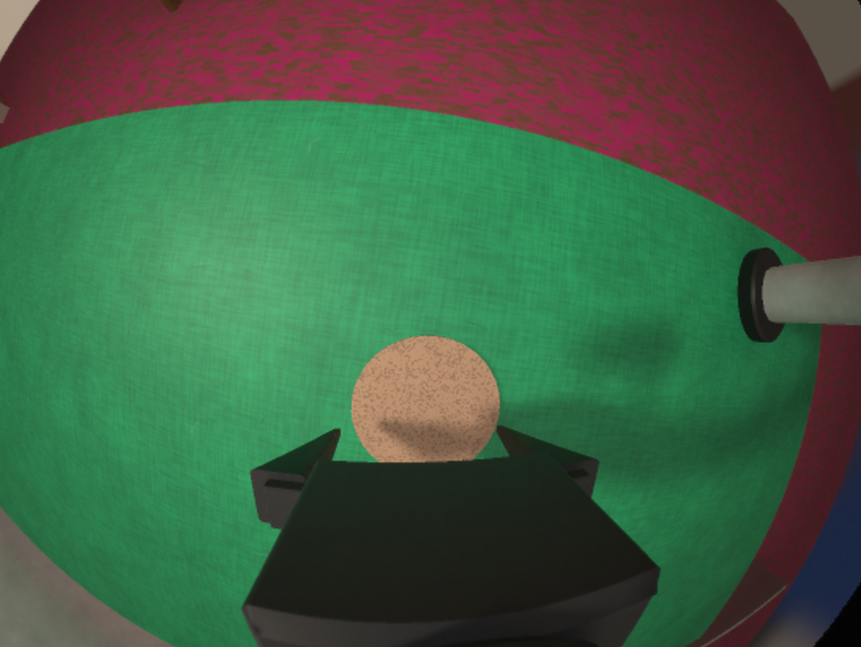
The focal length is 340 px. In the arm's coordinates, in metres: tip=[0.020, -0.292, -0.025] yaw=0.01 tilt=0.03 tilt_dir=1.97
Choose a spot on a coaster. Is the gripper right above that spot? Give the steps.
Coaster: at (424, 401)
Spot straight below the gripper: (417, 414)
Error right in the image ≈ 0.004 m
Error up in the image ≈ 0.008 m
Image right, in the arm's axes = (cos(yaw), sin(yaw)) = (cos(0.01), sin(0.01)) = (1.000, 0.010)
Image up, in the arm's axes = (-sin(yaw), cos(yaw)) = (-0.010, 1.000)
Move = error right * image right + error up * image up = 0.004 * (1.000, 0.010) + 0.008 * (-0.010, 1.000) = (0.004, 0.008) m
Goal = tip + move = (0.020, -0.292) + (0.004, 0.008) = (0.024, -0.284) m
Length of the move = sqrt(0.004^2 + 0.008^2) = 0.009 m
Lined up (within 0.02 m)? 0.009 < 0.02, so yes
